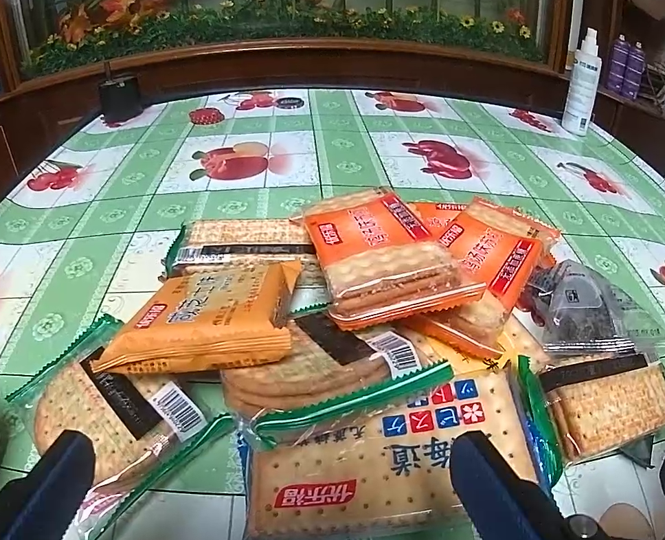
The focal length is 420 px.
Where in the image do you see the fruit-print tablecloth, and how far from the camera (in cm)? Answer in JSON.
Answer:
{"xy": [345, 152], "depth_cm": 40.4}

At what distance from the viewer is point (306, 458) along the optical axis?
14.3 centimetres

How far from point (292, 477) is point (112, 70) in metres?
1.251

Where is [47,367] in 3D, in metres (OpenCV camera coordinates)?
(-0.141, 0.046, 0.172)

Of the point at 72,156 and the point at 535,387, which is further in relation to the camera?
the point at 72,156

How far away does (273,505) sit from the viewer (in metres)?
0.129

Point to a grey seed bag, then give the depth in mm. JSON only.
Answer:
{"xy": [578, 303], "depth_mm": 195}

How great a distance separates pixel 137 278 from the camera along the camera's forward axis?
24.9 centimetres

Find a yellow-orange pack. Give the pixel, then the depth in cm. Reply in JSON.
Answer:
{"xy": [207, 317], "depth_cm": 16.1}

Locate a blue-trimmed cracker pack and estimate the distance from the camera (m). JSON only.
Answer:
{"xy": [379, 468], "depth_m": 0.137}

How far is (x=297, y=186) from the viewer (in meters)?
0.345

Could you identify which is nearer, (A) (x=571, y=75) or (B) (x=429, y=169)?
(B) (x=429, y=169)

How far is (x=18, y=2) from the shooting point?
2.786 feet

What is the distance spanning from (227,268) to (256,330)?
9.4 cm

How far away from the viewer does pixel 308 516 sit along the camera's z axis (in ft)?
0.413

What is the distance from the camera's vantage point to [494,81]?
1194mm

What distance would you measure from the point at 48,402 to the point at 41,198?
270 mm

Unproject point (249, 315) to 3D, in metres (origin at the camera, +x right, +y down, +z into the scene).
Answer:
(-0.031, 0.017, 0.158)

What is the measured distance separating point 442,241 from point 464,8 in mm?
1286

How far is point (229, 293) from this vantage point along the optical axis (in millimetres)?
184
